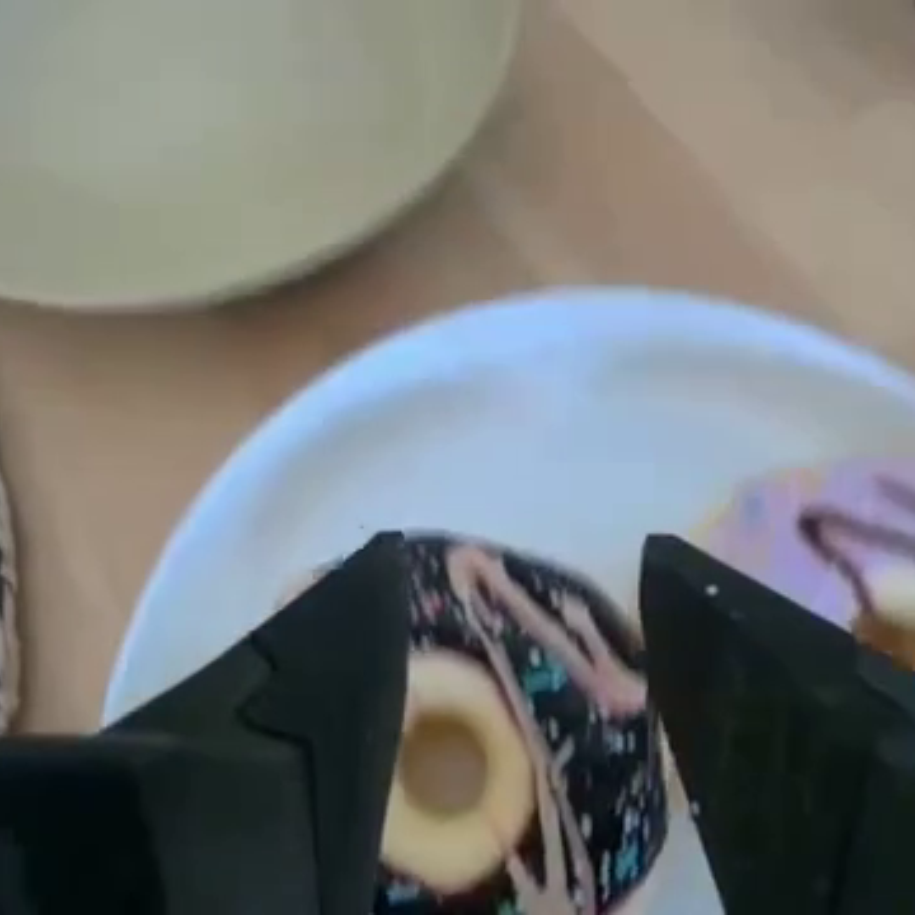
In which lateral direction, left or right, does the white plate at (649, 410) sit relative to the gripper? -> right
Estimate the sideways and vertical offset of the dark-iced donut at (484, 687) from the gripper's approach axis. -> 0.3 centimeters left / 3.3 centimeters down
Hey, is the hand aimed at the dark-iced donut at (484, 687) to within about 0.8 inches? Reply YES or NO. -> NO
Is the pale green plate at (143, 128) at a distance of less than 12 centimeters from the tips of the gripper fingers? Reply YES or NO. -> NO
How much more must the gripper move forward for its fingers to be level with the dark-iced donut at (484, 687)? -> approx. 2.5 centimeters
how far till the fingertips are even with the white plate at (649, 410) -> approx. 8.8 centimeters
